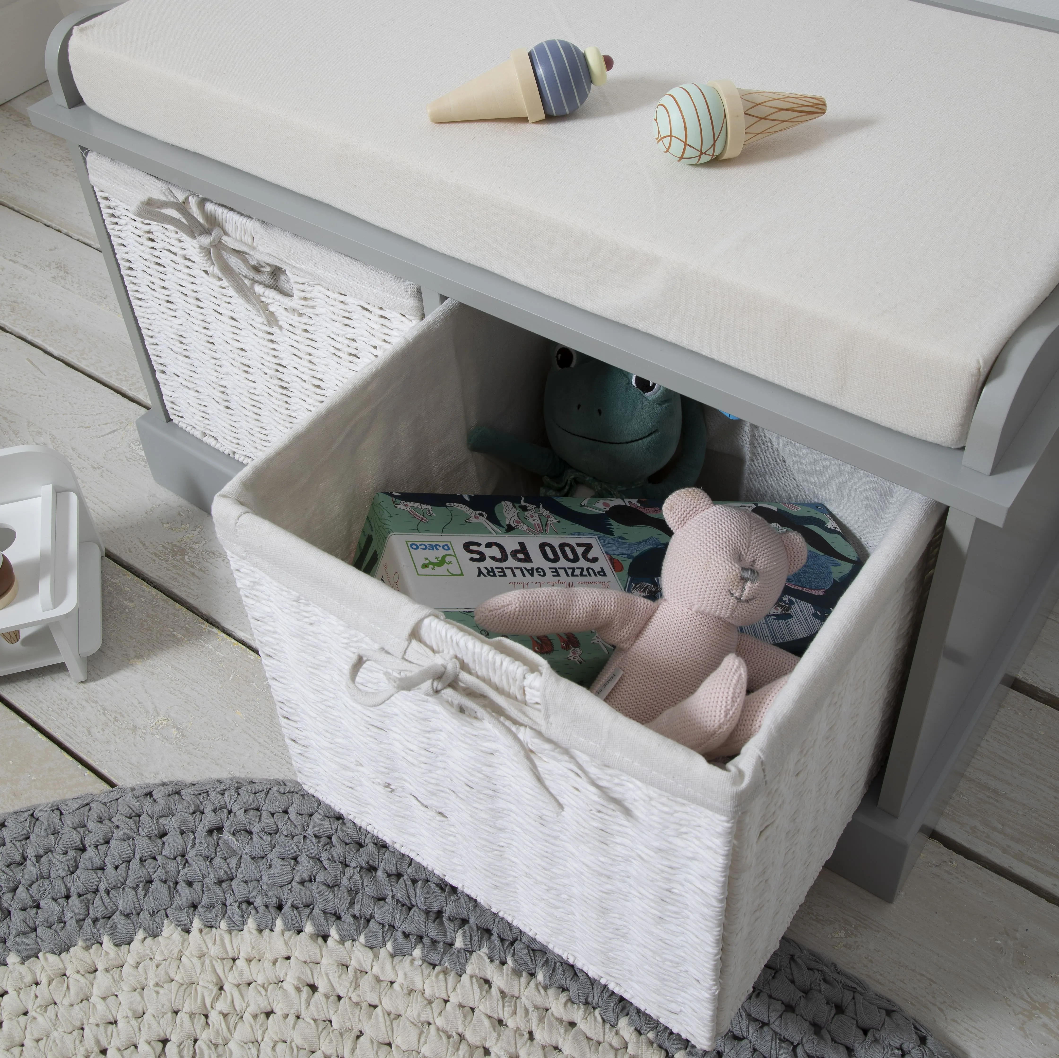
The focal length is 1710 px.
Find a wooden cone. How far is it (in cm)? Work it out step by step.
Location: (493, 94)
Endpoints: (427, 114), (536, 82)
Size in the image = √((536 - 427)² + (114 - 82)²) = 114 px
Physical size ≈ 7.1 cm
Depth = focal length · physical size / size in the image = 1710 · 7.1 / 114 = 106.5 cm
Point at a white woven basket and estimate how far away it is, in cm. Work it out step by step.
Location: (228, 332)
Endpoints: (88, 163), (349, 376)
Size in the image = √((349 - 88)² + (376 - 163)²) = 337 px
Physical size ≈ 25.5 cm
Depth = focal length · physical size / size in the image = 1710 · 25.5 / 337 = 129.4 cm
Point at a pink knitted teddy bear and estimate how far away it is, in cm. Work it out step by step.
Location: (681, 628)
Endpoints: (481, 625), (802, 565)
Size in the image = √((802 - 481)² + (625 - 565)²) = 327 px
Physical size ≈ 20.0 cm
Depth = focal length · physical size / size in the image = 1710 · 20.0 / 327 = 104.6 cm
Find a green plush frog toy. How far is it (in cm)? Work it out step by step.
Location: (607, 433)
Endpoints: (475, 427), (704, 442)
Size in the image = √((704 - 475)² + (442 - 427)²) = 229 px
Physical size ≈ 16.8 cm
Depth = focal length · physical size / size in the image = 1710 · 16.8 / 229 = 125.4 cm
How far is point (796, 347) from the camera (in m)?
0.955
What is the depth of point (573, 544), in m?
1.151
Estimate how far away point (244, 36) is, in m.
1.181
